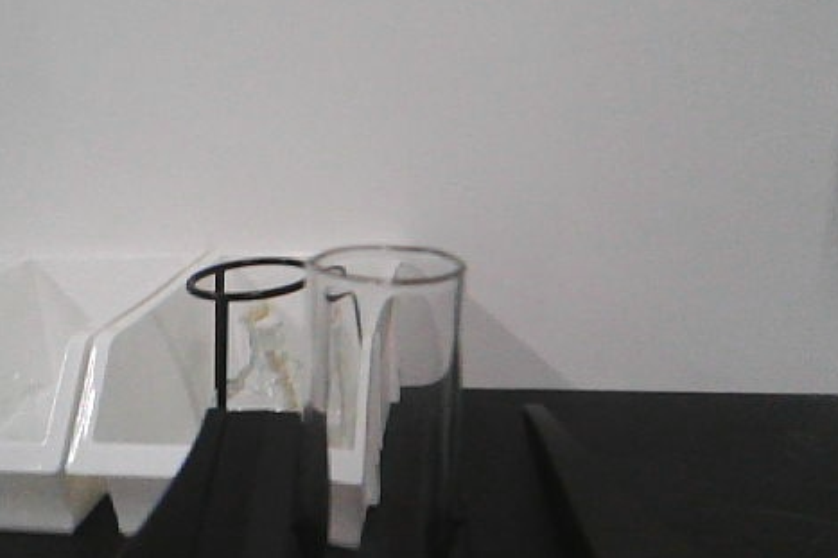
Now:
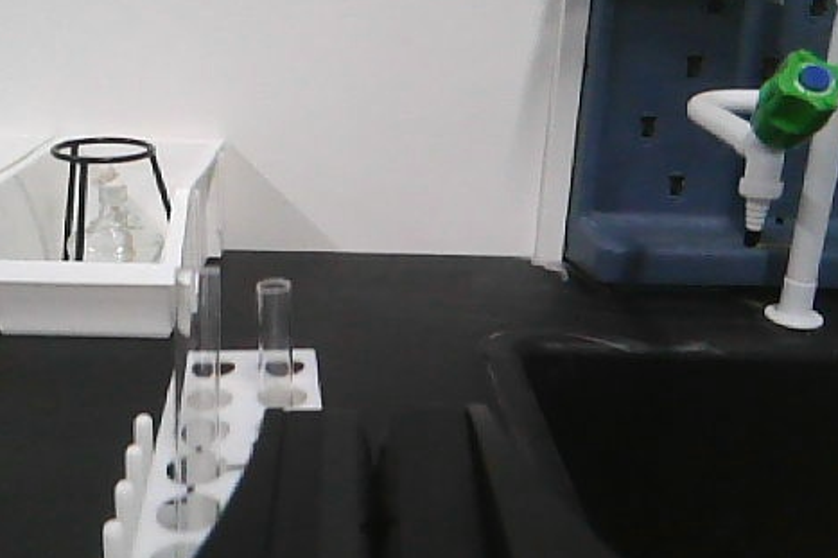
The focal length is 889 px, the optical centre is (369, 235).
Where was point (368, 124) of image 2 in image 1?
[606, 218]
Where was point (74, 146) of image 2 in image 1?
[219, 272]
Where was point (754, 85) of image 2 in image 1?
out of view
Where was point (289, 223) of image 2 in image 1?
[502, 353]
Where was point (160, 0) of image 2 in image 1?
[325, 78]
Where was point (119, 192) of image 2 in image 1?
[274, 333]
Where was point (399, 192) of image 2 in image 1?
[654, 309]
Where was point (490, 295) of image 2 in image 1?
[817, 470]
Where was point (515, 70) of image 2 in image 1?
[825, 130]
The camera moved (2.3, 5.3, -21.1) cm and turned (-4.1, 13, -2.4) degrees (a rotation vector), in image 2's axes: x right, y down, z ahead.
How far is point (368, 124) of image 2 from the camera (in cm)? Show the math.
In image 1: (606, 218)
Lens distortion: small
Corrected for the turn = (606, 218) rotated by (4.1, -13, 2.4) degrees = (401, 161)
Disparity in y = 161 - 124 = 37 px
Pixels from centre = 161 - 235 = -74 px
Depth = (focal length * move down - pixels from centre * move ahead) / disparity = (889 * 5.3 - (-74) * (-21.1)) / 37 = (4711.7 - 1561.4) / 37 = 3150.3 / 37 = 85.1 cm
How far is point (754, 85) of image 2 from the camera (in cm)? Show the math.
In image 1: out of view, so can't triangulate
Estimated depth: about 81.3 cm
